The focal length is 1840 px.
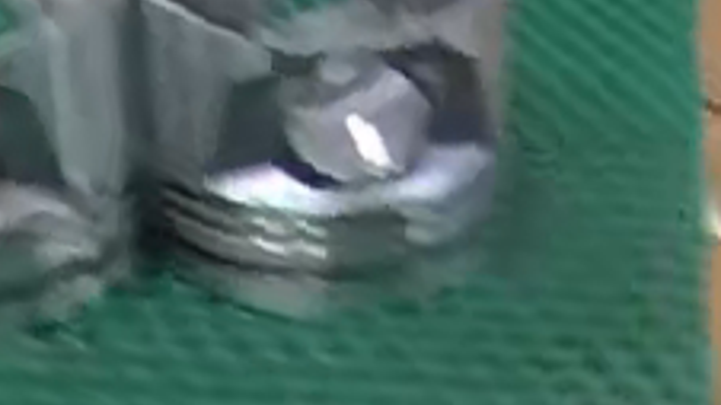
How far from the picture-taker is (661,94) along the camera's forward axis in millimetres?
736

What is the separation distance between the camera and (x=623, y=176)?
0.750m

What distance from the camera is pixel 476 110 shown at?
425 mm

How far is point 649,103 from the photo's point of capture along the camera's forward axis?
0.737 meters

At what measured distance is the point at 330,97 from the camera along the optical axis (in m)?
0.452

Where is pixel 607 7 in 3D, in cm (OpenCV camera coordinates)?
(9.3, -7.3, 69.6)

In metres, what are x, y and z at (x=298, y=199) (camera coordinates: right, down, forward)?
(-0.014, -0.001, 0.422)

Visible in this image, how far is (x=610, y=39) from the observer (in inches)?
28.00

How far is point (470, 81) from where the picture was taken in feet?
1.365

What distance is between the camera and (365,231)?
42.9 centimetres

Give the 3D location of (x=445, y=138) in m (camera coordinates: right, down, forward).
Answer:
(0.020, -0.015, 0.430)

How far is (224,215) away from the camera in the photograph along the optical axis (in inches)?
16.84
